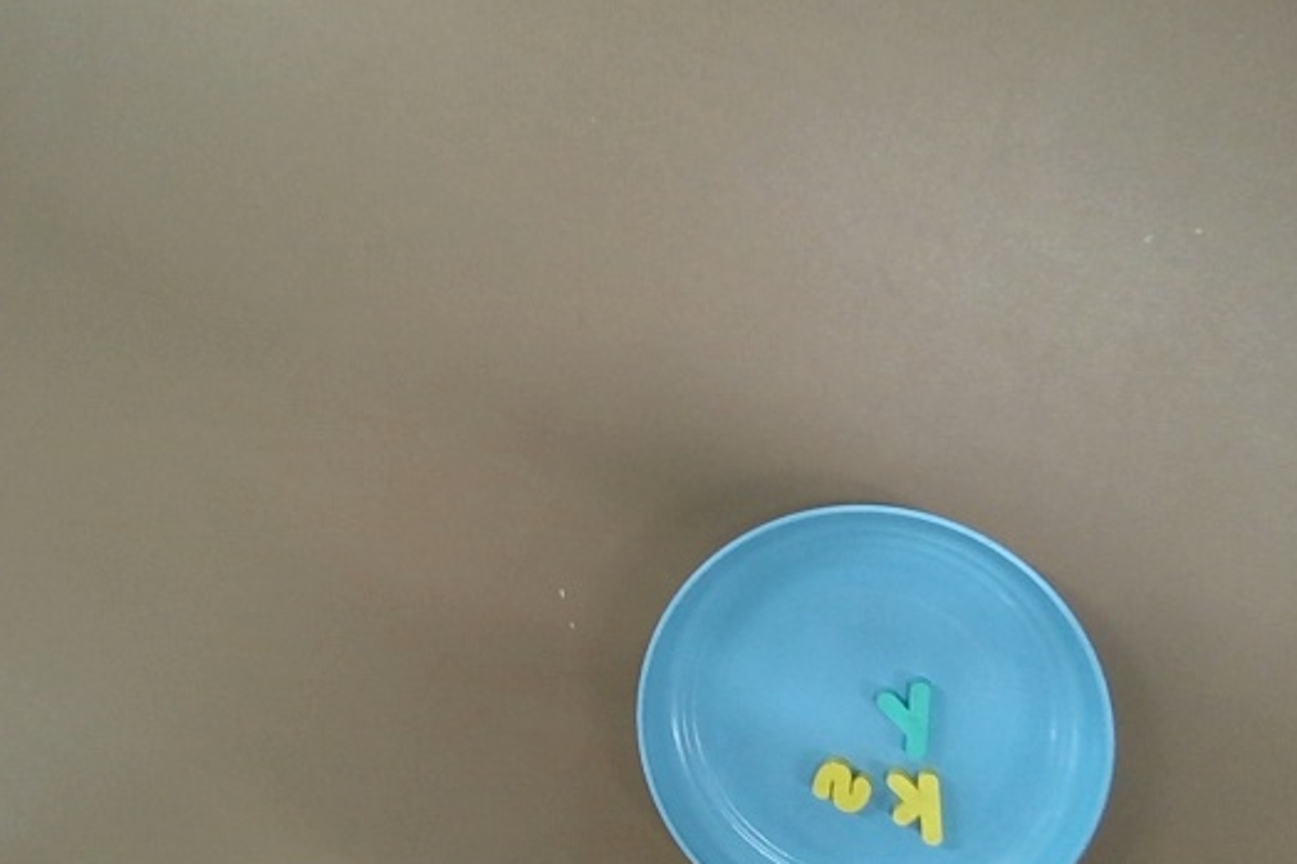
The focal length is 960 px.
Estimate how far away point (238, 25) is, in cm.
44.4
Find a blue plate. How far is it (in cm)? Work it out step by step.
Pixel: (837, 607)
Opposite edges: (649, 780), (1099, 673)
Size in the image = √((1099 - 649)² + (780 - 673)²) = 463 px
Real size ≈ 19.5 cm
Depth = focal length × real size / size in the image = 960 × 19.5 / 463 = 40.4 cm
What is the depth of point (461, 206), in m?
0.43
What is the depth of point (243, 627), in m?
0.50
